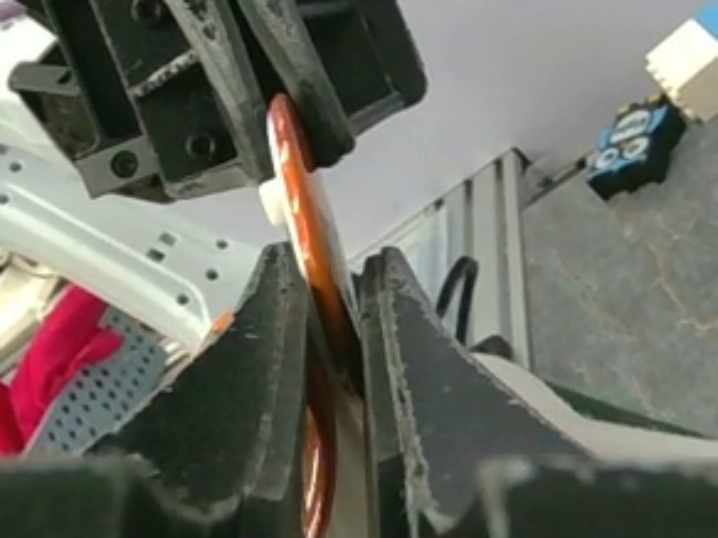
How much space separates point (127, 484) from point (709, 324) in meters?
0.530

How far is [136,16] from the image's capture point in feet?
0.704

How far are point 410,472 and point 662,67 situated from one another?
63.3 cm

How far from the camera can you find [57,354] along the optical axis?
0.910 metres

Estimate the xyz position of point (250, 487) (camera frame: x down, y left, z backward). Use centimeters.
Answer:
(1.4, 0.7, -7.2)

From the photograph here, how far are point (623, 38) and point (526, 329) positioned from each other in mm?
245

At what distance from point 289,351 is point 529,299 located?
573 mm

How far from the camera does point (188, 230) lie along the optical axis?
1.761 ft

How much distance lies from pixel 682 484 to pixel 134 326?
0.949 meters

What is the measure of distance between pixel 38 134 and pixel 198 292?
0.130 meters

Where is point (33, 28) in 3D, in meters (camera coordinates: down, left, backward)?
(-0.095, 0.128, -0.410)

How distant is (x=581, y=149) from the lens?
809 mm

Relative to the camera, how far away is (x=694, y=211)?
60.3 cm

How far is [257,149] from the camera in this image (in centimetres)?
16.0

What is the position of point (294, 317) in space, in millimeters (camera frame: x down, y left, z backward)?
(5, 7, -114)

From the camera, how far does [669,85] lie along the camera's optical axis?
64.9 centimetres

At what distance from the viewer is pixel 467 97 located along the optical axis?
31.32 inches

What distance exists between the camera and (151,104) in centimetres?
22.0
